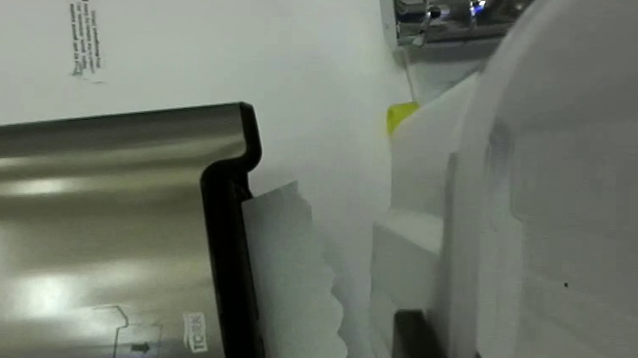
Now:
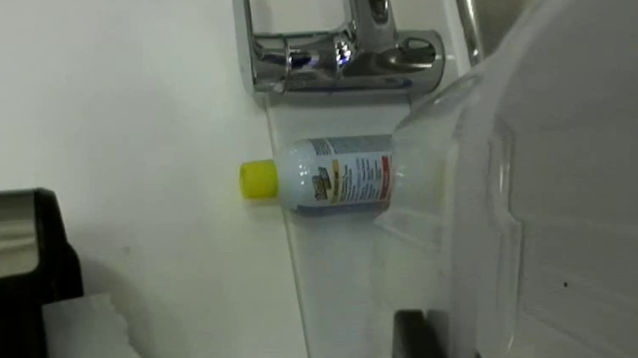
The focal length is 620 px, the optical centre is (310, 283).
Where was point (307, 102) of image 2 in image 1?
[442, 56]
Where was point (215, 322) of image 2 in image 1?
[368, 250]
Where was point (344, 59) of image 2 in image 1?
[478, 8]
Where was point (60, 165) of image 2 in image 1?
hidden
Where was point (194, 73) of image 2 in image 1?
[342, 40]
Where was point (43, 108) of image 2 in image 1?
[221, 76]
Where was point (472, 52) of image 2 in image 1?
out of view
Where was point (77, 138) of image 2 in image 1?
[249, 99]
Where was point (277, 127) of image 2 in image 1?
[416, 81]
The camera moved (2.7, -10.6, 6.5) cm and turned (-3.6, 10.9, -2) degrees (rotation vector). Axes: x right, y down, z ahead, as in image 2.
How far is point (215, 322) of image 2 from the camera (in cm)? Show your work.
In image 1: (368, 250)
Lens distortion: small
Corrected for the turn = (368, 250) rotated by (3.6, -10.9, 2) degrees = (251, 211)
Parallax in y = 211 − 322 = -111 px
Pixels from centre = 211 − 283 = -72 px
Depth = (focal length × move down − pixels from centre × move ahead) / parallax = (620 × (-10.6) − (-72) × 6.5) / (-111) = (-6572 − (-468)) / (-111) = -6104 / (-111) = 55.0 cm
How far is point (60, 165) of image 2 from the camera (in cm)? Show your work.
In image 1: hidden, so can't triangulate
Depth by eye ≈ 52.2 cm
